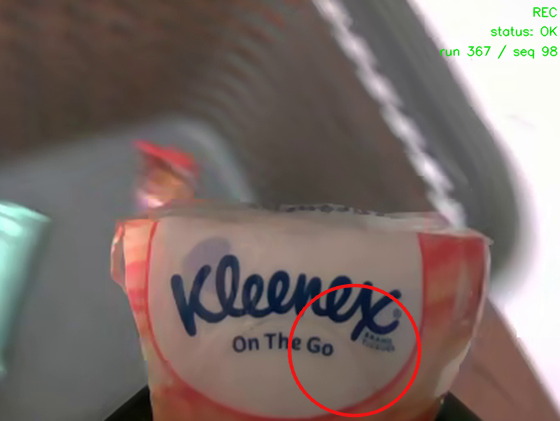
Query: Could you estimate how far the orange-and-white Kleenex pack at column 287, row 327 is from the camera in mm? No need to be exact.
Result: 64 mm
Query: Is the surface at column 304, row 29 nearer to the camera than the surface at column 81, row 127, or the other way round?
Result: the surface at column 304, row 29
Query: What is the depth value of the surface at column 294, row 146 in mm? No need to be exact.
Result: 410 mm
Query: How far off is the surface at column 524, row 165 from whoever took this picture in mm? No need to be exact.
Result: 544 mm
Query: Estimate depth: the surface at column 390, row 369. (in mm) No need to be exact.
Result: 65 mm
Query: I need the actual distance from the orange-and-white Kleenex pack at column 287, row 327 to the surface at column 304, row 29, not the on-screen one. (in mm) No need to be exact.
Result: 310 mm
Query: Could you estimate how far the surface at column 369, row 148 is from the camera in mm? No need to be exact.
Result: 346 mm
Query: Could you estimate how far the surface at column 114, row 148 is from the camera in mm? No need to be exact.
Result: 449 mm
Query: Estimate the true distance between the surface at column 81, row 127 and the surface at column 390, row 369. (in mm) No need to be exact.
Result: 405 mm
